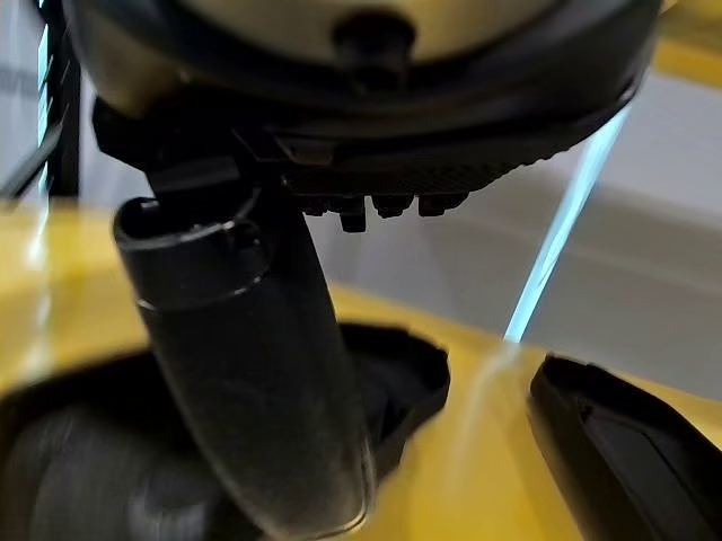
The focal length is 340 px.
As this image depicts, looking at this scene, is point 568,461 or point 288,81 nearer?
point 288,81

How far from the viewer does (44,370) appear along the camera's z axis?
0.157 metres

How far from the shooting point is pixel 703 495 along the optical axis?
17.3 centimetres

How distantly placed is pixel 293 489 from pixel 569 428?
0.198m

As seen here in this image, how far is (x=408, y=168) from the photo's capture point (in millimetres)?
63

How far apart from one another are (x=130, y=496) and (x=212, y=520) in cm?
3.6

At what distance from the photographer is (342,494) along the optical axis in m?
0.090

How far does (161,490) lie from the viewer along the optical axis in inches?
5.01

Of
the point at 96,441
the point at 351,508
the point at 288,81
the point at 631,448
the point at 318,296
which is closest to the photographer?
the point at 288,81

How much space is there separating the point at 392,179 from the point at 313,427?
0.174 feet

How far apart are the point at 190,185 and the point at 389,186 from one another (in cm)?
3.8

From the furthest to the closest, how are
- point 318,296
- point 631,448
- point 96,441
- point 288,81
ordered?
point 631,448, point 96,441, point 318,296, point 288,81

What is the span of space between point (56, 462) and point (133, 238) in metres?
0.131

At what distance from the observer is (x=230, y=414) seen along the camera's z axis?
6.7cm

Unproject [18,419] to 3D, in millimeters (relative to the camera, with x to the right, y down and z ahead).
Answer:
(-139, 57, 135)

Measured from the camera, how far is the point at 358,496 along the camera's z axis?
9.8 cm

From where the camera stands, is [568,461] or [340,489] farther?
[568,461]

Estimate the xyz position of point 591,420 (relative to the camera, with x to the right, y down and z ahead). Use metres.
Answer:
(0.141, 0.086, 0.207)

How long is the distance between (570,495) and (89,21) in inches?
9.79

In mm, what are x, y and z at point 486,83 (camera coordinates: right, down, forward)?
(18, -28, 48)

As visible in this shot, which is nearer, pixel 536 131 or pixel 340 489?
pixel 536 131

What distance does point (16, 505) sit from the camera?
116 millimetres

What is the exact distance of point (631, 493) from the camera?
6.36 inches
